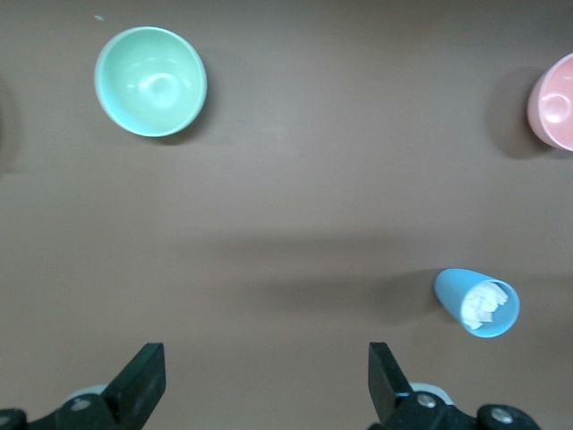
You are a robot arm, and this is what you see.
how much further forward from fingertips to the pale green bowl near column 149, row 72
I need it in cm. Answer: 33
How far forward along the approach axis does the sky-blue cup near column 454, row 282 sit relative to the gripper's fingertips (cm)? Answer: 32
On which side, left or right, of the fingers is the sky-blue cup near column 454, row 282? Answer: right
To line the hand up with the pale green bowl near column 149, row 72, how far left or right, and how far up or down (cm)? Positive means right and up. Answer: [-18, +23]
